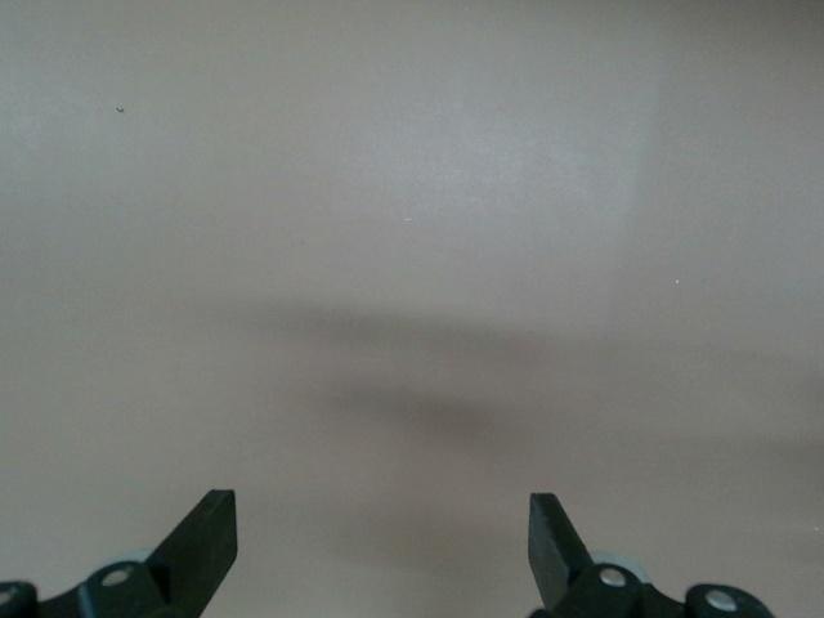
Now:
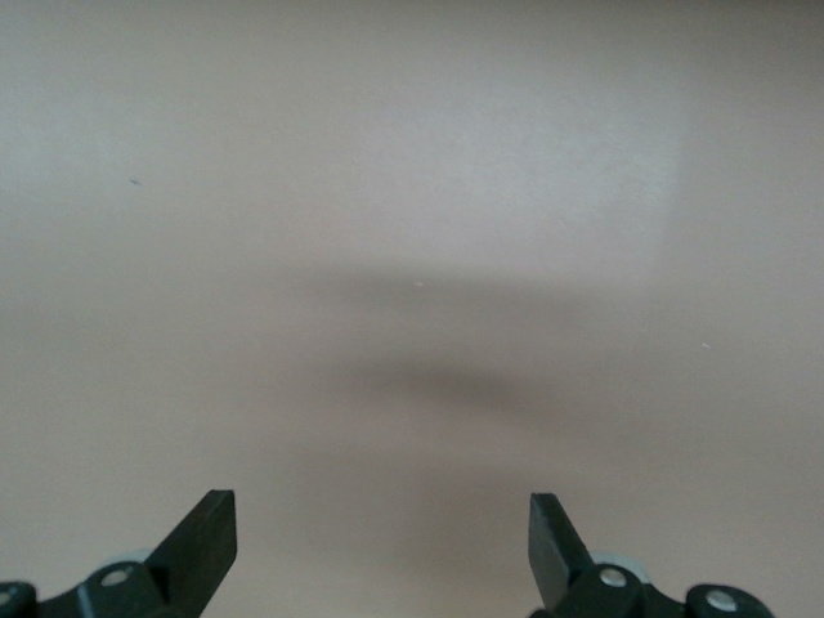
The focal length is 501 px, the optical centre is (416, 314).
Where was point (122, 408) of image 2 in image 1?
[97, 348]
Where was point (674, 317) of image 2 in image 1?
[650, 253]
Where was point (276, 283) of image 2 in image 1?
[265, 217]
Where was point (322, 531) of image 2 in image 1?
[304, 473]
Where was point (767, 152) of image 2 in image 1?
[736, 97]
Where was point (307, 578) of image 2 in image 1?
[286, 524]
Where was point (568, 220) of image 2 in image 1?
[553, 158]
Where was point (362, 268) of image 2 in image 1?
[353, 202]
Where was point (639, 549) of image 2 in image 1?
[616, 483]
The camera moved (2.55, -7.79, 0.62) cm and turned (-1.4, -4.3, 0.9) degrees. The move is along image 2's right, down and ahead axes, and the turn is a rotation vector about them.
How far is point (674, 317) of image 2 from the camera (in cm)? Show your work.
Match in image 1: (650, 253)
Lens distortion: small
With the camera's turn undone = (650, 253) rotated by (1.4, 4.3, -0.9) degrees = (697, 234)
Parallax in y = 234 - 317 = -83 px
Pixels from centre = 234 - 314 = -80 px
Depth = (focal length * move down - pixels from centre * move ahead) / parallax = (501 * (-7.79) - (-80) * 0.62) / (-83) = (-3902.79 - (-49.6)) / (-83) = -3853.19 / (-83) = 46.4 cm
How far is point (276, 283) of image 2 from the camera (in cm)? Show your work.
Match in image 1: (265, 217)
Lens distortion: small
With the camera's turn undone = (265, 217) rotated by (1.4, 4.3, -0.9) degrees = (303, 208)
Parallax in y = 208 - 283 = -75 px
Pixels from centre = 208 - 314 = -106 px
Depth = (focal length * move down - pixels from centre * move ahead) / parallax = (501 * (-7.79) - (-106) * 0.62) / (-75) = (-3902.79 - (-65.72)) / (-75) = -3837.07 / (-75) = 51.2 cm
